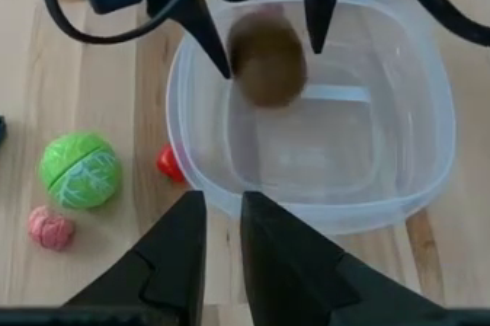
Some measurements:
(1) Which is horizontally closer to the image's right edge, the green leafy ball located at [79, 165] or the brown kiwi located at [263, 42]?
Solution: the brown kiwi
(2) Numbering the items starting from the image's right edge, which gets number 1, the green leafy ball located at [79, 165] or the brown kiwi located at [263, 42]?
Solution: the brown kiwi
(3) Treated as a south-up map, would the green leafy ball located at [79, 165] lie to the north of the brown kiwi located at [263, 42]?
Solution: yes
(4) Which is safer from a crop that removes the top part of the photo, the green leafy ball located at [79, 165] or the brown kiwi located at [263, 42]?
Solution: the green leafy ball
